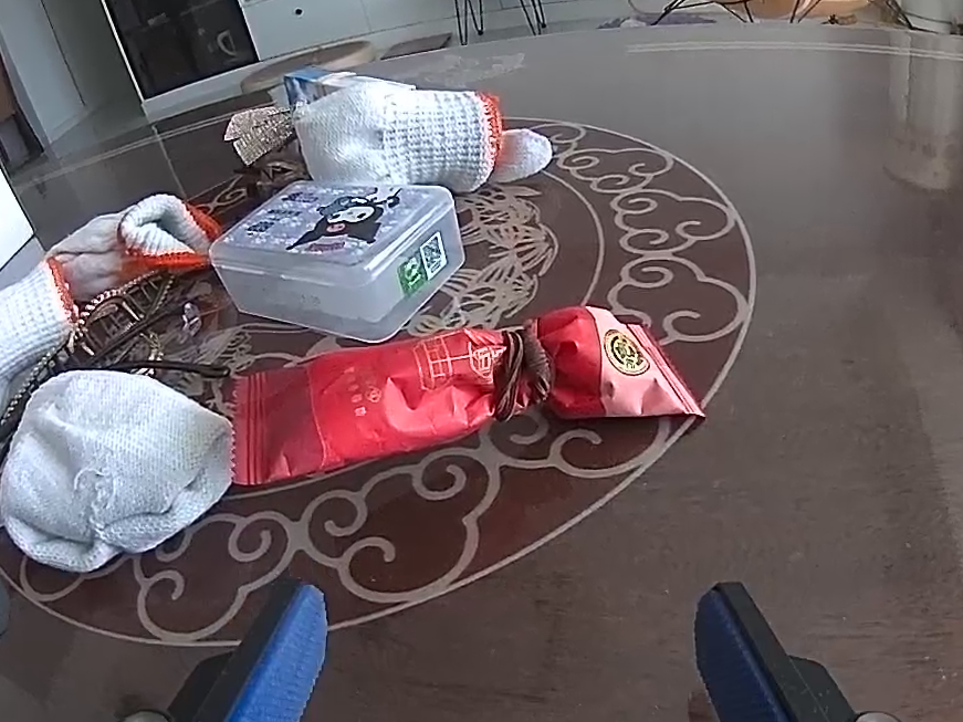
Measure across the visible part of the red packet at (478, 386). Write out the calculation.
Actual size: about 11.4 cm
Opposite edges: (234, 425), (664, 357)
Size in pixels = sqrt((664 - 234)^2 + (425 - 357)^2) = 435 px
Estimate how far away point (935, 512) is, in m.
0.145
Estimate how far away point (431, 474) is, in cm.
18.7
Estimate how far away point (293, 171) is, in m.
0.289
